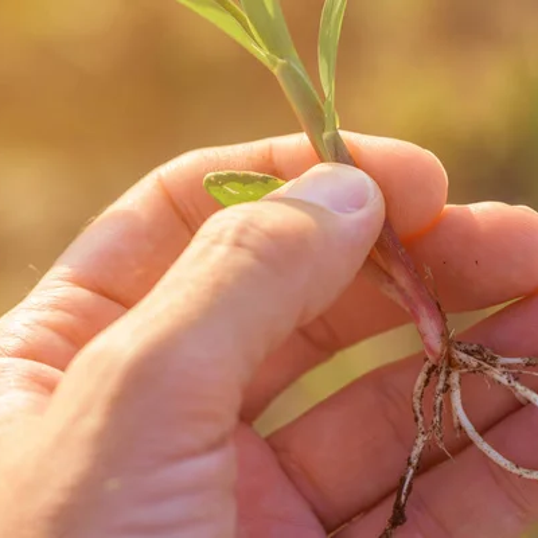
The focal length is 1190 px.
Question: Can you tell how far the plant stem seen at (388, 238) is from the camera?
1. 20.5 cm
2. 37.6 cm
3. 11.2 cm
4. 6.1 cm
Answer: 1

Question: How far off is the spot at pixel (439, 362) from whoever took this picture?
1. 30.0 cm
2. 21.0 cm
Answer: 2

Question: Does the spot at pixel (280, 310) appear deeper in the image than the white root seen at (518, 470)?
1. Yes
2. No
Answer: 2

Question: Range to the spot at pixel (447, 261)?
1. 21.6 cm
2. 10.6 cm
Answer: 1

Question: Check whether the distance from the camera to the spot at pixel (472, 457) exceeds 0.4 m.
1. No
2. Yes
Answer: 1

